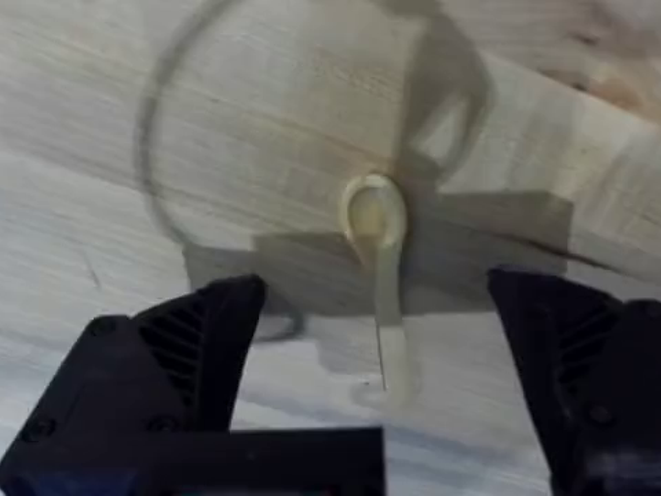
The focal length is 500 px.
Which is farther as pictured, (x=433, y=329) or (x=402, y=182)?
(x=433, y=329)

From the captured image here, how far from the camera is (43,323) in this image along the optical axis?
0.229 m

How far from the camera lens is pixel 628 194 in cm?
18.0

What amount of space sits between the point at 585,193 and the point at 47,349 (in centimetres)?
23.6

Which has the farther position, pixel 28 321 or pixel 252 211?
pixel 28 321

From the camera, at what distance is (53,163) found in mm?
193

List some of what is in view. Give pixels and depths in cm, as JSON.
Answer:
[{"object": "spoon", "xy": [383, 277], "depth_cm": 20.3}]

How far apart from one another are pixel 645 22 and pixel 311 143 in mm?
117

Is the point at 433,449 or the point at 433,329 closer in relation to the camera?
the point at 433,329

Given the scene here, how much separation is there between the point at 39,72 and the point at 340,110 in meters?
0.102

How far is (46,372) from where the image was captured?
24.2 centimetres

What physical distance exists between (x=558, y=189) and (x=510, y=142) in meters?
0.027

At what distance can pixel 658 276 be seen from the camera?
0.641ft

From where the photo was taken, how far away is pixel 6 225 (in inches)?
8.16

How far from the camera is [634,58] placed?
0.520 feet

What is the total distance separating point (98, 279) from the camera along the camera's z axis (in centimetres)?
21.6

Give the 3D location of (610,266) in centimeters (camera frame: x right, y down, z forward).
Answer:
(11.3, 0.8, 19.5)

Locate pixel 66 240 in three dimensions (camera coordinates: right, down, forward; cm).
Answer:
(-10.3, -0.3, 20.8)
